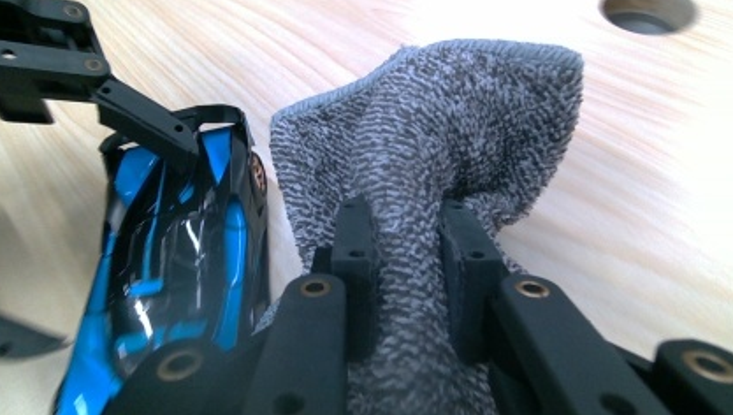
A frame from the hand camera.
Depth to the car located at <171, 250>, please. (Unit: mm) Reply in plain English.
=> Relative to the camera, the car located at <171, 250> sits at a depth of 143 millimetres.
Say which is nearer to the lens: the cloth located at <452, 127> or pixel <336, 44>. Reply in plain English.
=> For the cloth located at <452, 127> versus pixel <336, 44>, closer to the camera is the cloth located at <452, 127>.
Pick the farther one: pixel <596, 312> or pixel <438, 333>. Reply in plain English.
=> Out of pixel <596, 312> and pixel <438, 333>, the one further from the camera is pixel <596, 312>.
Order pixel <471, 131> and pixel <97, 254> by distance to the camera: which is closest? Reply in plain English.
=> Of pixel <471, 131> and pixel <97, 254>, the camera is closer to pixel <471, 131>.
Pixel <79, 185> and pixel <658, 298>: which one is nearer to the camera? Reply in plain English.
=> Depth-wise, of pixel <79, 185> and pixel <658, 298>, the nearer is pixel <658, 298>.
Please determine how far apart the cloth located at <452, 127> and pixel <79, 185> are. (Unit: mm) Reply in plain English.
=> A straight line from the cloth located at <452, 127> to pixel <79, 185> would be 213 millimetres long.
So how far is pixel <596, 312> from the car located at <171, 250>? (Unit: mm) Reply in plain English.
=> Pixel <596, 312> and the car located at <171, 250> are 160 millimetres apart.
